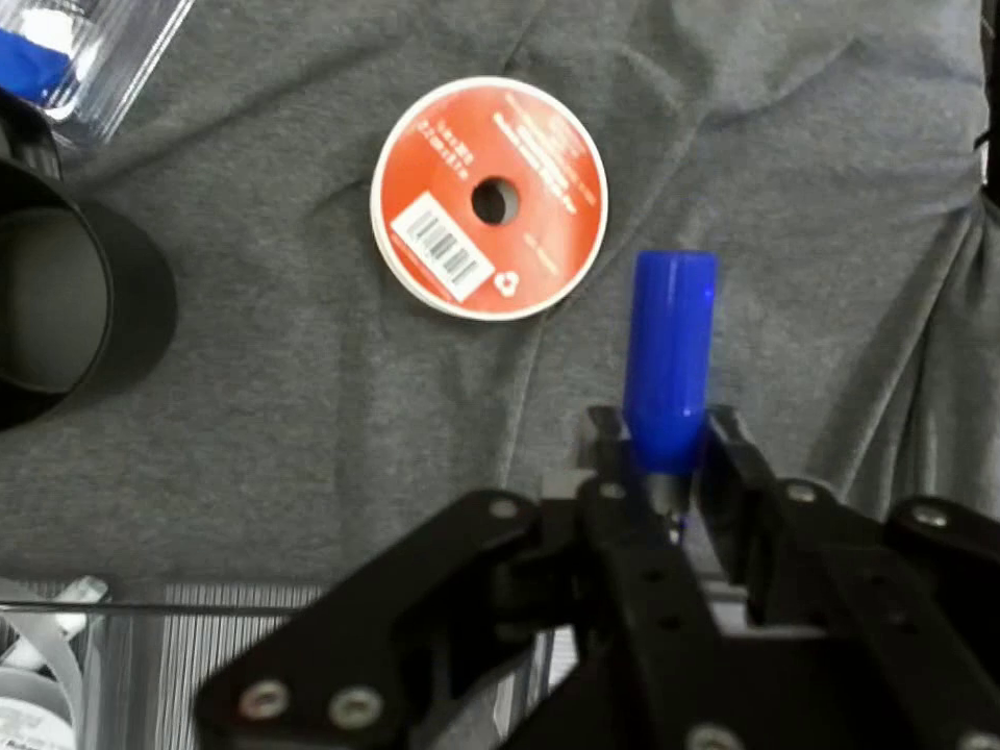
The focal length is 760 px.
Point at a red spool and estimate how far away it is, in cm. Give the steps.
Location: (542, 157)
Edges: (488, 77), (488, 321)
Size in the image = 321 - 77 = 244 px
Real size ~ 10.1 cm
Distance = focal length * real size / size in the image = 760 * 10.1 / 244 = 31.5 cm
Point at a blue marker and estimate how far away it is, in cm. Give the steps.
Location: (672, 354)
Edges: (624, 390), (705, 398)
Size in the image = sqrt((705 - 624)**2 + (398 - 390)**2) = 81 px
Real size ~ 1.7 cm
Distance = focal length * real size / size in the image = 760 * 1.7 / 81 = 16.0 cm
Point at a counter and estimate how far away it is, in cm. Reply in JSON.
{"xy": [280, 439], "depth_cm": 33.3}
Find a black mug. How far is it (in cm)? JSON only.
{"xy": [141, 301], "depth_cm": 26.4}
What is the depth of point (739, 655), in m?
0.084
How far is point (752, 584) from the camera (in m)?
0.136
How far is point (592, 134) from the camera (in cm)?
34.9
